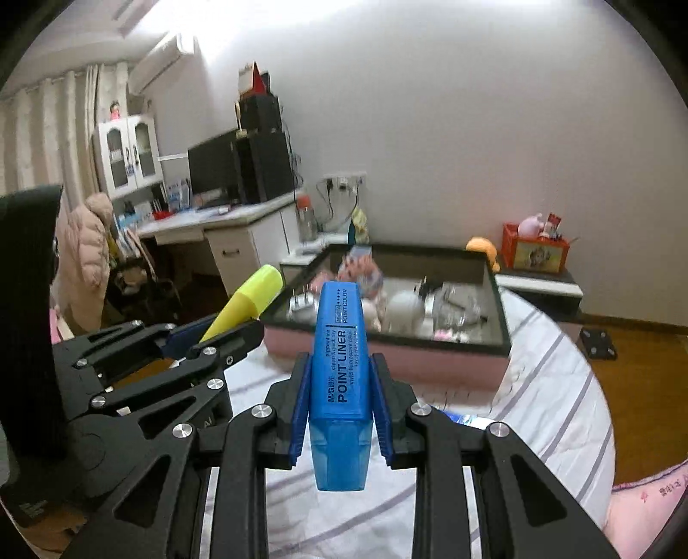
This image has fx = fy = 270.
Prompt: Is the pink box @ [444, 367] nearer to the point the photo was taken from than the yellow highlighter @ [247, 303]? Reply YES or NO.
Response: NO

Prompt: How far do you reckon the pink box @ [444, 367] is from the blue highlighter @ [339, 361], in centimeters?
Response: My estimate is 17.4 cm.

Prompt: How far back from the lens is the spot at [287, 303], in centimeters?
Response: 35.5 cm or so.

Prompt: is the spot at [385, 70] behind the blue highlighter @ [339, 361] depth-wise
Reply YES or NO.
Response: YES

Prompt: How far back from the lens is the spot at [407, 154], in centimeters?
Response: Depth: 115.4 cm.

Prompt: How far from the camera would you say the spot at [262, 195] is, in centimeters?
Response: About 120.6 cm from the camera.

